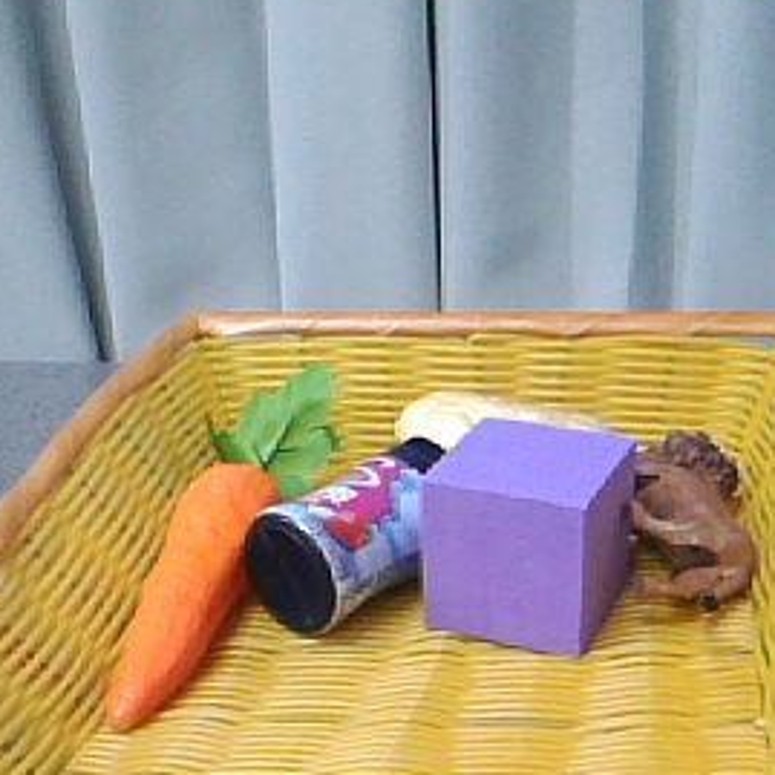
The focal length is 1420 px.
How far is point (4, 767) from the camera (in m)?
0.42
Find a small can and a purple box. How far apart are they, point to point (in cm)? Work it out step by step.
Small can: pixel (326, 548), depth ≈ 49.1 cm
Purple box: pixel (525, 505), depth ≈ 46.9 cm
Difference in the image plane ≈ 6.8 cm
Depth difference = 49.1 - 46.9 = 2.2 cm
Distance = √(difference in the image plane² + depth difference²) = √(6.8² + 2.2²) = 7.1 cm
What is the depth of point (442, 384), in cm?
63.1
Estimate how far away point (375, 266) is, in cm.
75.5
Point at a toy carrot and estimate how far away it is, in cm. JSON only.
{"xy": [283, 439], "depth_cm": 57.3}
